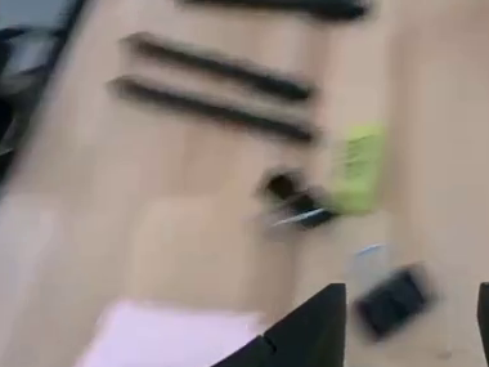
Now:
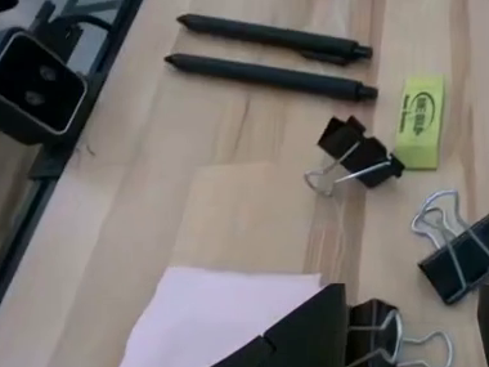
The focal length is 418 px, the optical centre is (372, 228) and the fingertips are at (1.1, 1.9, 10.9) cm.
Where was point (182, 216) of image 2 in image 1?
[128, 247]
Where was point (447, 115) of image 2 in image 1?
[384, 161]
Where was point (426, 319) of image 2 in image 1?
[354, 356]
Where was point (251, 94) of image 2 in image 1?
[201, 123]
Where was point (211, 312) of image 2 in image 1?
[158, 347]
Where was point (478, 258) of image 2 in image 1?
[402, 302]
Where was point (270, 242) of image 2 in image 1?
[214, 278]
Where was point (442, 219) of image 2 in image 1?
[373, 263]
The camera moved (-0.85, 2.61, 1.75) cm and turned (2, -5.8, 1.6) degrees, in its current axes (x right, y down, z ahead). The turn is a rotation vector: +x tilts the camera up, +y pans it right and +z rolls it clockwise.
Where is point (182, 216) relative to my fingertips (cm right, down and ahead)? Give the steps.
In image 1: (128, 247)
Lens distortion: small
Corrected for the turn = (128, 247) rotated by (-2, 5.8, -1.6) degrees = (182, 266)
Parallax in y = 266 - 216 = 50 px
Pixels from centre = 266 - 228 = 38 px
Depth = (focal length · move down - pixels from centre · move ahead) / parallax = (418 · 2.61 - 38 · 1.75) / 50 = (1090.98 - 66.5) / 50 = 1024.48 / 50 = 20.5 cm
Right of the camera = (x - centre x) · depth / focal length = (182 - 372) · 20.5 / 418 = -9.3 cm
Down from the camera = (y - centre y) · depth / focal length = (216 - 228) · 20.5 / 418 = -0.6 cm
Offset = (right, down, depth) - fingertips = (-9.3, -0.6, 20.5) - (1.1, 1.9, 10.9) = (-10.4, -2.5, 9.6) cm
Between the fingers? no
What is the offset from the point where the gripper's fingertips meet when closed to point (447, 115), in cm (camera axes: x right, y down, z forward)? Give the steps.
In image 1: (384, 161)
Lens distortion: small
Corrected for the turn = (384, 161) rotated by (-2, 5.8, -1.6) degrees = (425, 175)
Parallax in y = 175 - 115 = 60 px
Pixels from centre = 175 - 228 = -53 px
Depth = (focal length · move down - pixels from centre · move ahead) / parallax = (418 · 2.61 - (-53) · 1.75) / 60 = (1090.98 - (-92.75)) / 60 = 1183.73 / 60 = 19.7 cm
Right of the camera = (x - centre x) · depth / focal length = (447 - 372) · 19.7 / 418 = 3.5 cm
Down from the camera = (y - centre y) · depth / focal length = (115 - 228) · 19.7 / 418 = -5.3 cm
Offset = (right, down, depth) - fingertips = (3.5, -5.3, 19.7) - (1.1, 1.9, 10.9) = (2.4, -7.2, 8.8) cm
Between the fingers? no
